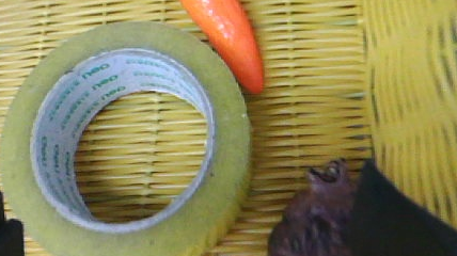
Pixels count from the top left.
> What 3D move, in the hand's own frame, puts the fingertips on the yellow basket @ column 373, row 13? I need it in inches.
right 3.9 in, up 0.3 in, forward 6.7 in
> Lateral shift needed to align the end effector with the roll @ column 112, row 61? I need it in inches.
left 1.3 in
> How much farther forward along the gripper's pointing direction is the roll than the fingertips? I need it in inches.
approx. 5.5 in
